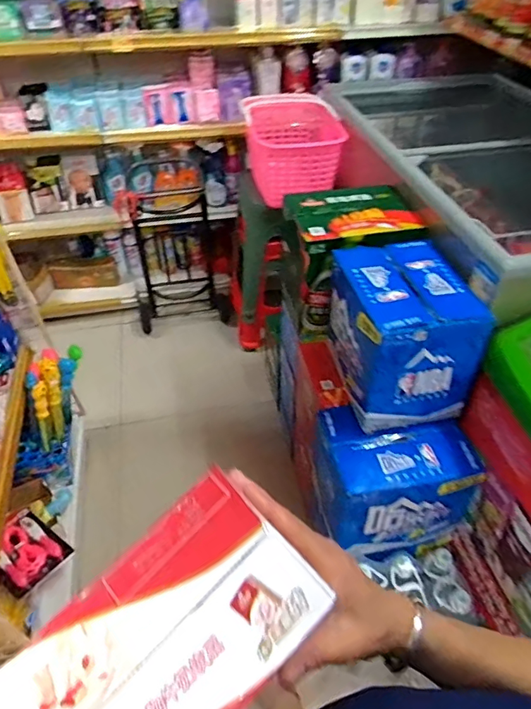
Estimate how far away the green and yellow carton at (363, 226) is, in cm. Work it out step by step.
Endpoints: (289, 256), (407, 203)
Real span ≈ 32.2 cm
Span in pixels = √((407 - 289)² + (256 - 203)²) = 129 px
Focal length ≈ 490 px
Depth = focal length · real span / span in pixels = 490 · 32.2 / 129 = 122.3 cm
